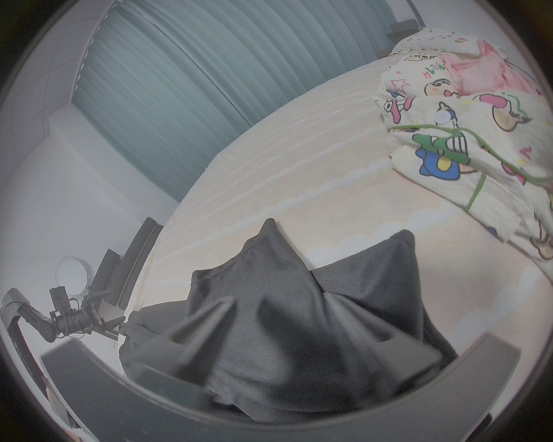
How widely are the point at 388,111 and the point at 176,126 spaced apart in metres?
1.907

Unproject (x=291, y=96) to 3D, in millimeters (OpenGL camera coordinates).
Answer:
(128, 1059, -1041)

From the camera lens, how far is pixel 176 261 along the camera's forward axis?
29.4cm

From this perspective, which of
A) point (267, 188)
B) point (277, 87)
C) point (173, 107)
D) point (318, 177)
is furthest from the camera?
point (173, 107)

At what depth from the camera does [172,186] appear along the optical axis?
194.3cm

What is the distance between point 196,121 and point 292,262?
175.6 cm

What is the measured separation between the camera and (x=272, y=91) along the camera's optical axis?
1.019 metres

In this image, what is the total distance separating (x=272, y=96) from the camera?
105.1 cm

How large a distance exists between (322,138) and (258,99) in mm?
1273

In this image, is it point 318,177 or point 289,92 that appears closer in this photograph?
point 318,177

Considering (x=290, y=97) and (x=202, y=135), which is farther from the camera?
(x=202, y=135)

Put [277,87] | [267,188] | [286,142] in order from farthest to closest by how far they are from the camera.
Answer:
1. [277,87]
2. [286,142]
3. [267,188]

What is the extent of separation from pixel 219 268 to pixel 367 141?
10.04 inches

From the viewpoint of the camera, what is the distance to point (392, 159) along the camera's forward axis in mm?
110

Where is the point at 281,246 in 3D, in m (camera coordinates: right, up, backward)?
(0.005, -0.025, -0.145)

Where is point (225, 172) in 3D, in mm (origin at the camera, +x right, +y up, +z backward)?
(-171, 166, -480)

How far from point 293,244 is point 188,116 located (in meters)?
1.780

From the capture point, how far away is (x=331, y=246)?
114 millimetres

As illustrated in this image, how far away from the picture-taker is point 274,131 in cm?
45.6

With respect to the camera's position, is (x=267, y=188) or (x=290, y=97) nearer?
(x=267, y=188)

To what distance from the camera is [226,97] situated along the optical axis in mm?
1067

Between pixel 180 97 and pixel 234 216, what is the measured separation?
1681 millimetres

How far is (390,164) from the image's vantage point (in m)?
0.121
